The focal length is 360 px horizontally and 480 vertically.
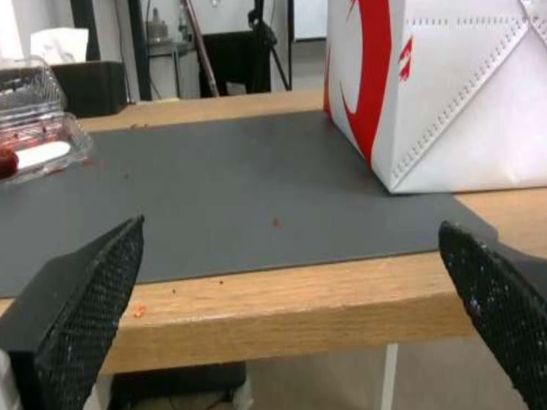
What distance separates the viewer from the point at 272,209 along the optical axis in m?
0.276

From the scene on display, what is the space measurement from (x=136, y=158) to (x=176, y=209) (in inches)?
6.78

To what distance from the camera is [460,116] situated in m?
0.263

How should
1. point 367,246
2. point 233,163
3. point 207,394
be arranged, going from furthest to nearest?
1. point 207,394
2. point 233,163
3. point 367,246

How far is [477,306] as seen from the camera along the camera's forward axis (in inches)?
4.06

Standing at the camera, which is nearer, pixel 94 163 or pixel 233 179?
pixel 233 179

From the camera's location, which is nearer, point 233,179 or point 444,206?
point 444,206

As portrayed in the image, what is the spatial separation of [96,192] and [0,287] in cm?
13.9

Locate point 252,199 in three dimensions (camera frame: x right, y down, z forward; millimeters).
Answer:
(-18, -3, 297)

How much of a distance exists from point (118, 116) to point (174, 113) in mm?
121

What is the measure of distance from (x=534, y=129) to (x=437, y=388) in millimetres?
1069

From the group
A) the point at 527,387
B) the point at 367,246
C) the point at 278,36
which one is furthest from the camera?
the point at 278,36

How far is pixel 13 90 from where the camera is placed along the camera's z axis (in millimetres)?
500

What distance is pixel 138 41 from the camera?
52.23 inches

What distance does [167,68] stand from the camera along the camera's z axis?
1858mm

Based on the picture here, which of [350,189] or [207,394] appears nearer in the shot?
[350,189]

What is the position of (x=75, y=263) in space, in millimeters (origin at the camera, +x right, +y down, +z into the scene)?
(-52, 12, 91)

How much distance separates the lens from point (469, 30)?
0.250 m

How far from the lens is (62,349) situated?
2.91 inches

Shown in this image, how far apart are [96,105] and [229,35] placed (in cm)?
218.3

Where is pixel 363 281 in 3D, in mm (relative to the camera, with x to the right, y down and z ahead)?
(48, 31, 191)

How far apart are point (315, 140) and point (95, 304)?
1.205 ft

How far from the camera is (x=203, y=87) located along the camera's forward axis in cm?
274.7
